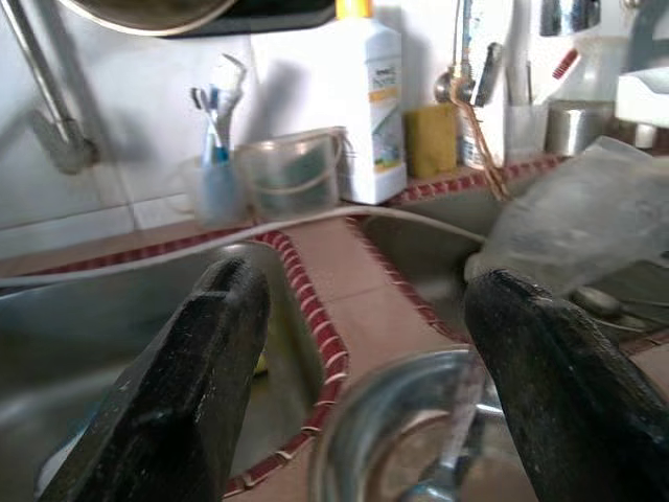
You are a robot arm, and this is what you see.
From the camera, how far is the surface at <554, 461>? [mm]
Estimated at 70 millimetres.
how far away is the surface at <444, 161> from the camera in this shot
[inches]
The depth is 23.0 inches.
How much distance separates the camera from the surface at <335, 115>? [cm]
49.1 centimetres or so.
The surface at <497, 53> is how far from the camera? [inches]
Around 19.3 inches.
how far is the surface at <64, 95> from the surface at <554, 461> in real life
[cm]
Straight line: 55.0 centimetres.
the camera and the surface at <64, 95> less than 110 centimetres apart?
Yes
